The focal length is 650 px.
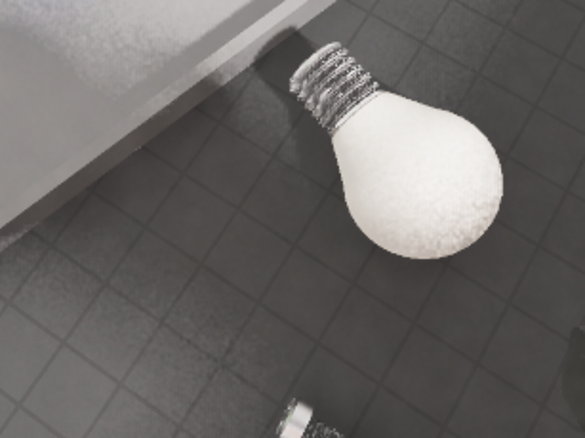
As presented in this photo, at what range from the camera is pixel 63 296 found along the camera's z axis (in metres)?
0.237

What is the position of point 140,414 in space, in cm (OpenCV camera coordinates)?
(-5.5, 6.9, 23.2)

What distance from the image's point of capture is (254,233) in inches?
9.86

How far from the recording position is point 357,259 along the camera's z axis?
0.830 feet

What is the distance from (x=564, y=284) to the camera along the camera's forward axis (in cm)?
26.1

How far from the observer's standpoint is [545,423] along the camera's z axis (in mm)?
249

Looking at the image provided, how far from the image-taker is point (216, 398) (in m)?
0.236

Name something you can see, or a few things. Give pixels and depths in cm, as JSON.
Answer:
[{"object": "bulb", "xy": [401, 160], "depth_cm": 21.1}, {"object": "tray", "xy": [101, 10], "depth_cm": 25.9}]

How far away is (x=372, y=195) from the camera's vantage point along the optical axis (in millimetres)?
217

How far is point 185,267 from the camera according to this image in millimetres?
244
